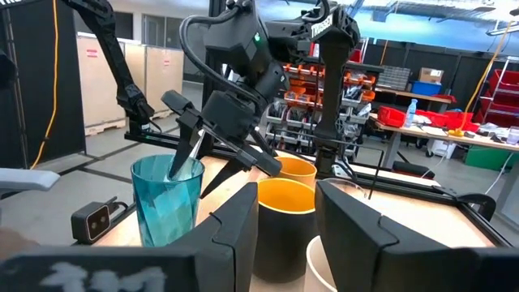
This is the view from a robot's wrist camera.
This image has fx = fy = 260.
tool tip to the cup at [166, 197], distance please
approx. 8.7 inches

